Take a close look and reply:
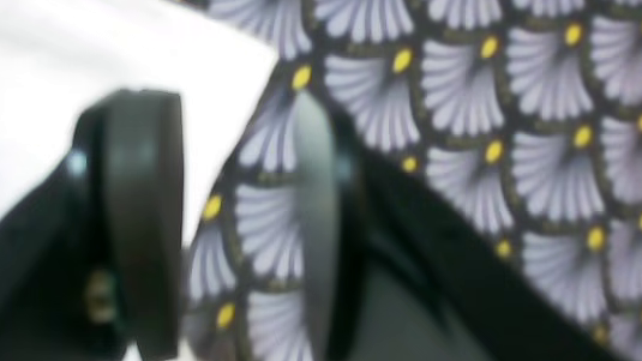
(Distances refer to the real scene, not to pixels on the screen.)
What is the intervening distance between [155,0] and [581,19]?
11.8cm

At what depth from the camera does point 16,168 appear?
0.476 feet

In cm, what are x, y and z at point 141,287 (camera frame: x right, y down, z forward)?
(-2.5, 1.5, 8.9)

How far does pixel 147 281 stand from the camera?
3.50 inches

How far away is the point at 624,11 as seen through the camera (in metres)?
0.199

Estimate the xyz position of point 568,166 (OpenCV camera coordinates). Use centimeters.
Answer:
(6.8, -0.4, 19.6)

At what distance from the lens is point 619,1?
198mm

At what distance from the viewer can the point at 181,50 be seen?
157 millimetres

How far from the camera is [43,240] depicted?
7.7 cm

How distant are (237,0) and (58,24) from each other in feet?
0.142

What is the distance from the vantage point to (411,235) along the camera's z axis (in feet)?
0.270

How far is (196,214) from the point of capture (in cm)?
16.1

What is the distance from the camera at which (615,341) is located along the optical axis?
20.7 cm

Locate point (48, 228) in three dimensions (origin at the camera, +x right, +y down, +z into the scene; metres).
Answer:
(-0.034, 0.006, 0.079)
